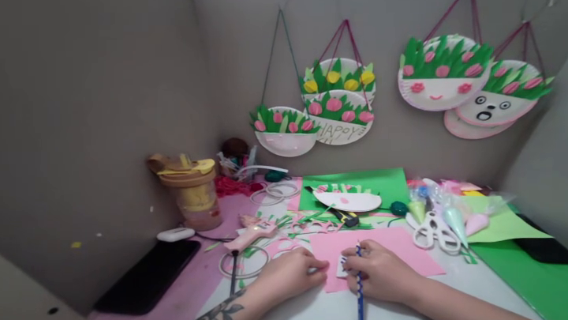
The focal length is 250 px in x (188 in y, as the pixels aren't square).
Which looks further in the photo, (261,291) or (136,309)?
(136,309)

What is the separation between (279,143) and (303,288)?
0.48 meters

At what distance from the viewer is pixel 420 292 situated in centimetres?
27.7

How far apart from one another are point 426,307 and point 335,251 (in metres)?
0.19

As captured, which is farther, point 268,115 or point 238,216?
point 268,115

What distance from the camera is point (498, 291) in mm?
318

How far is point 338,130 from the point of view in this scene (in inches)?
25.07

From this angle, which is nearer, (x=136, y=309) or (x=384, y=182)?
(x=136, y=309)

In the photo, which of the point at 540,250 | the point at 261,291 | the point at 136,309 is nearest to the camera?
the point at 261,291

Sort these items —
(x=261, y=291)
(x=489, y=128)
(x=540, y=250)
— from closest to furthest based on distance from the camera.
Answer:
(x=261, y=291)
(x=540, y=250)
(x=489, y=128)

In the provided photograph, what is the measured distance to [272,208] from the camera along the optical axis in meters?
0.59

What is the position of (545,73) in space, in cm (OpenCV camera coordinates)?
(54.6, -24.2, 48.3)

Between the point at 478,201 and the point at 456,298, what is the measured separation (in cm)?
38.0

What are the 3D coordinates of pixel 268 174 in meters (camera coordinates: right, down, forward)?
(-0.044, 0.057, 0.746)

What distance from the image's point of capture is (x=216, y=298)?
0.35 meters

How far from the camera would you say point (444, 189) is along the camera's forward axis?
1.839 ft

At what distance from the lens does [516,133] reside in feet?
1.84

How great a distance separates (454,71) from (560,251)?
0.52 meters

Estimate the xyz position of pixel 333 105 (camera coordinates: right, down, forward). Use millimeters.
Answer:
(121, -174, 610)

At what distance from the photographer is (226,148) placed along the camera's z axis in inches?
28.44

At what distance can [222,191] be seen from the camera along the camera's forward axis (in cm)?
66.9

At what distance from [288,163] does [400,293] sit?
52.6 cm

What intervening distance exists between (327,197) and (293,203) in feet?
0.30
